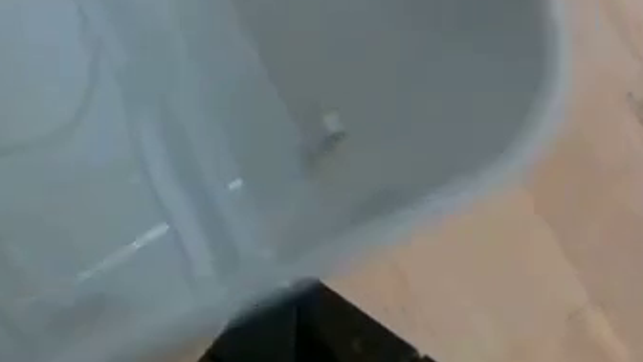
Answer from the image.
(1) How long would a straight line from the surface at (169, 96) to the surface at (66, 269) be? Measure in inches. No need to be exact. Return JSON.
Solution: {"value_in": 2}
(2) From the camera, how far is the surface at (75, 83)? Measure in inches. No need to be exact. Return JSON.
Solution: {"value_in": 6}
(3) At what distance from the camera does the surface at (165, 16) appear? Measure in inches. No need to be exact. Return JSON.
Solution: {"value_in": 6}
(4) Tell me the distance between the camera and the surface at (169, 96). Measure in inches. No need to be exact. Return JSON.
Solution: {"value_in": 6}
